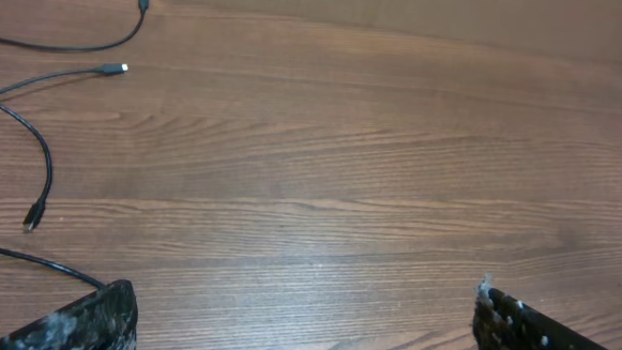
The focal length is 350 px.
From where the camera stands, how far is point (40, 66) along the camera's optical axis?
44.3cm

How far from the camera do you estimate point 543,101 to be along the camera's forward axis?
669 millimetres

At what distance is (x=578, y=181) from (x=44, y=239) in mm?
740

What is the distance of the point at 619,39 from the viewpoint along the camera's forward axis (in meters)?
0.77

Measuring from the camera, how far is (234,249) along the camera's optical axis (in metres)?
0.38

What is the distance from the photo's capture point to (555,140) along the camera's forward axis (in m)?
0.61

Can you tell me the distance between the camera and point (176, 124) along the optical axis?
1.458ft

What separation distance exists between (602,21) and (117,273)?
38.63 inches

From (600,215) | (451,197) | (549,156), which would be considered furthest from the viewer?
(549,156)

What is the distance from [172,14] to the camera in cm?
55.8

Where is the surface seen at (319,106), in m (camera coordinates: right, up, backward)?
(0.013, 0.102, -0.521)

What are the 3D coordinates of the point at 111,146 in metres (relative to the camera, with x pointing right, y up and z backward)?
(-0.235, 0.034, -0.407)

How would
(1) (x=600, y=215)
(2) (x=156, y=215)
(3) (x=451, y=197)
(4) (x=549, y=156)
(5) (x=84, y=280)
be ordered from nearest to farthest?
(5) (x=84, y=280)
(2) (x=156, y=215)
(3) (x=451, y=197)
(1) (x=600, y=215)
(4) (x=549, y=156)

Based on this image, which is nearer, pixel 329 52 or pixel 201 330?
pixel 201 330

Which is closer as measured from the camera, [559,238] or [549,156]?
[559,238]

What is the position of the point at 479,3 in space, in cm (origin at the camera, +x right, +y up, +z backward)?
(31.7, 32.3, -65.5)

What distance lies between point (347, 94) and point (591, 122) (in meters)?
0.50

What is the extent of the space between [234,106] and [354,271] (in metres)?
0.27

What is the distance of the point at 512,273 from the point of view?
0.44 meters

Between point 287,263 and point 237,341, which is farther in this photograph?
point 287,263

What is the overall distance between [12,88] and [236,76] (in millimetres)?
271

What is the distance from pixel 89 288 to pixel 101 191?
0.10 metres

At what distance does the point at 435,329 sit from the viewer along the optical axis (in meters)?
0.38
